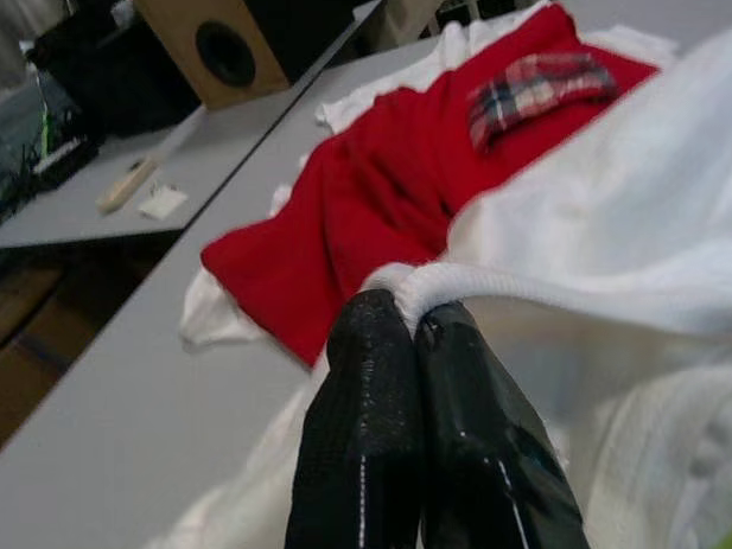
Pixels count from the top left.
the point at (675, 191) camera range (m): 0.147
depth to the point at (184, 122) (m): 0.933
3D distance between the point at (402, 191) and the point at (203, 261) (m): 0.198
